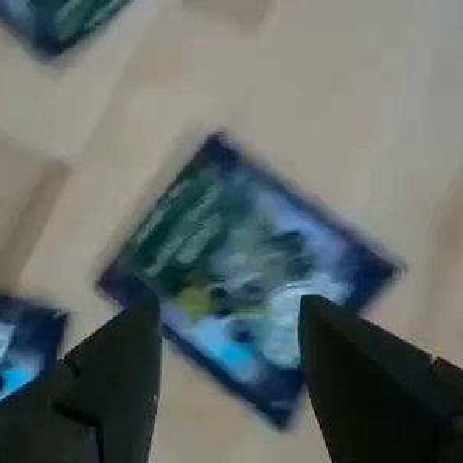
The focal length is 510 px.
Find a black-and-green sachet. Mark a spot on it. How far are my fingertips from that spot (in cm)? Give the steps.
Where the fingertips would meet: at (237, 314), depth ~ 10.9 cm
Black-and-green sachet: at (247, 271), depth ~ 16.2 cm
Ahead = object depth - fingertip depth = 16.2 - 10.9 = 5.3 cm
Right of the fingertips ~ 0.8 cm
Down from the fingertips ~ -0.5 cm
Total distance = sqrt(ahead**2 + right**2 + down**2) = sqrt(5.3**2 + 0.8**2 + (-0.5)**2) = 5.4 cm
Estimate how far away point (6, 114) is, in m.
0.175
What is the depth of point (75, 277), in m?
0.165
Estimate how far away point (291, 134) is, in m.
0.169
